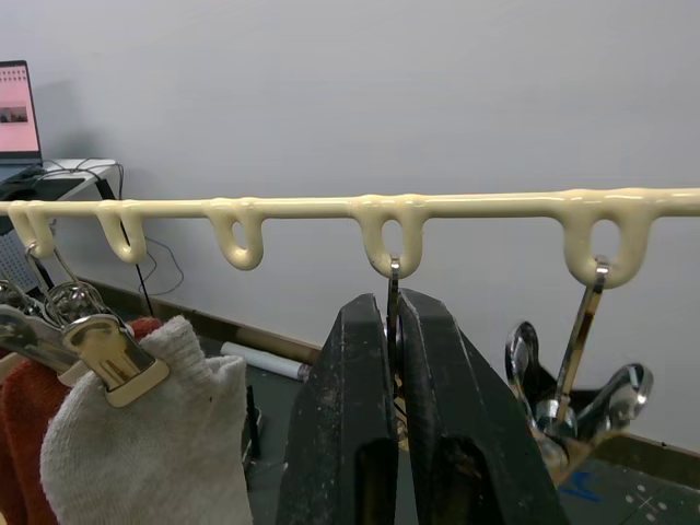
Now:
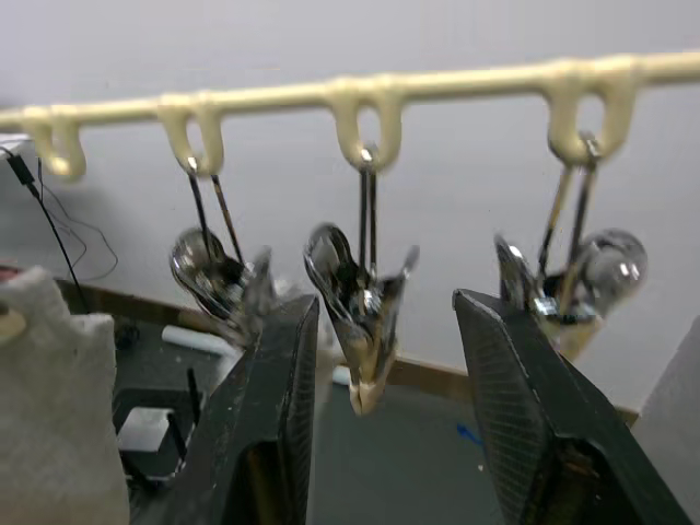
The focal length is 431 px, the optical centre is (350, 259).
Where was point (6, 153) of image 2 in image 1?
[94, 177]
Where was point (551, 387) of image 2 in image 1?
on the gripper
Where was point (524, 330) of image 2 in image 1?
on the gripper
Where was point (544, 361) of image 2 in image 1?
on the gripper
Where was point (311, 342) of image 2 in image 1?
on the gripper
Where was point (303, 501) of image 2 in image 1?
on the gripper
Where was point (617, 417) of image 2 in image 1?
on the gripper
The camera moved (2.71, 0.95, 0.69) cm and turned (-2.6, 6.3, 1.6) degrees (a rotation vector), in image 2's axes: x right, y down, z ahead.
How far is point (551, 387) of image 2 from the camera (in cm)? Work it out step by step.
Match in image 1: it moves with the camera, so can't triangulate
Depth by eye ≈ 6.6 cm
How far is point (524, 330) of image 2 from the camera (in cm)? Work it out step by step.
Match in image 1: it moves with the camera, so can't triangulate
Depth by eye ≈ 7.6 cm
